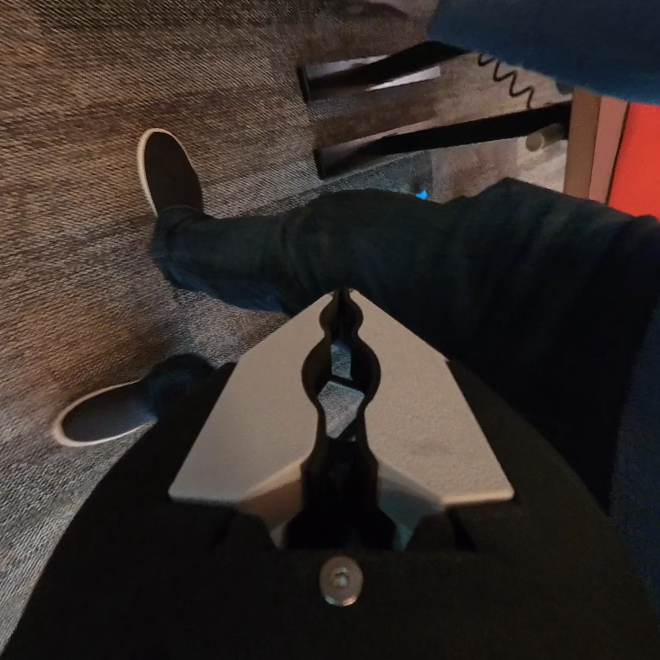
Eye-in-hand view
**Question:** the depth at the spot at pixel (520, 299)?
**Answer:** Approximately 26 cm.

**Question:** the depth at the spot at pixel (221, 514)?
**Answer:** Approximately 6 cm.

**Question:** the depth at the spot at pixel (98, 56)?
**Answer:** Approximately 65 cm.

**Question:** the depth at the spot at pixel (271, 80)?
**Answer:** Approximately 85 cm.

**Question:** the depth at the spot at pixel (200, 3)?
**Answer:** Approximately 73 cm.

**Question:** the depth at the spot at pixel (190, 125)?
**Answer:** Approximately 77 cm.

